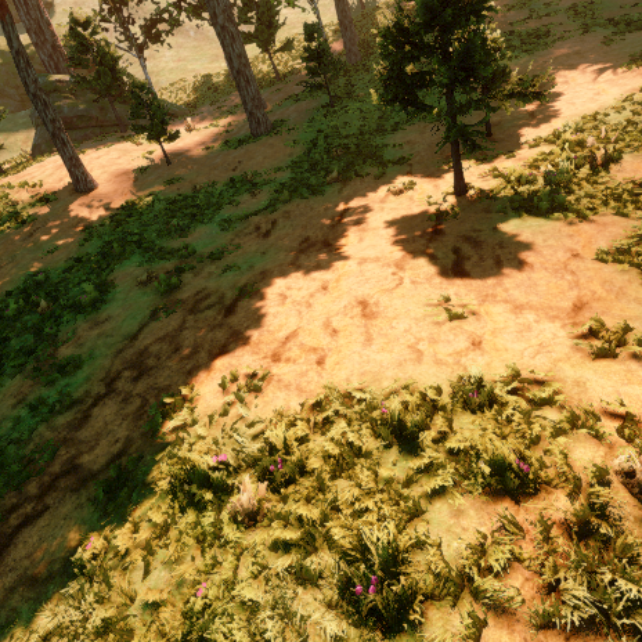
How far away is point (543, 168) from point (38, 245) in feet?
49.5

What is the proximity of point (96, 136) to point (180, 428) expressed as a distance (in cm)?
2498

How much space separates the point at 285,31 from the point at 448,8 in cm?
3186

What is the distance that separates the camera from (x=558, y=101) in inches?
563

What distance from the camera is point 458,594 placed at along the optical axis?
371 centimetres

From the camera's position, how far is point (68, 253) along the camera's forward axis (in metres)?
13.3

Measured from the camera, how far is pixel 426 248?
8750 mm

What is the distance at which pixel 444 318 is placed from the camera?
6739mm

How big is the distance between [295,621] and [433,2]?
9.26 meters

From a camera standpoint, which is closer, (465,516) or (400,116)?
(465,516)

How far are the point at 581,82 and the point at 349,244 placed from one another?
11.4m

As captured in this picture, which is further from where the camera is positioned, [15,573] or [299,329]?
[299,329]

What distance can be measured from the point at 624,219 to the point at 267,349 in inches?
267

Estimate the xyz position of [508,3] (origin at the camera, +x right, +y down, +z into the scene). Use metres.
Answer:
(10.40, -17.70, 23.64)

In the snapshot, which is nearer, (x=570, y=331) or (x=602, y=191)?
(x=570, y=331)

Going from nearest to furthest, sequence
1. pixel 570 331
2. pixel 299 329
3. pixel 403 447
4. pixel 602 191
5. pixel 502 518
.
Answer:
pixel 502 518, pixel 403 447, pixel 570 331, pixel 299 329, pixel 602 191

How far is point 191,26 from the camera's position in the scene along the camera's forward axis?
36.7 metres

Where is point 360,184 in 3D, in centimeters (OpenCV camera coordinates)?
(120, -428, 1350)

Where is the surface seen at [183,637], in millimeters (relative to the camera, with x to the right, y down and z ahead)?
(-1206, 2707, 4060)

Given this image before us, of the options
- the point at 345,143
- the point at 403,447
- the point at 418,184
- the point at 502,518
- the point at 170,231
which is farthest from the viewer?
the point at 345,143

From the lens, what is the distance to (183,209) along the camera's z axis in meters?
15.1

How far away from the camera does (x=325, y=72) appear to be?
60.4 ft

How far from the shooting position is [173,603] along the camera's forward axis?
4.32 meters
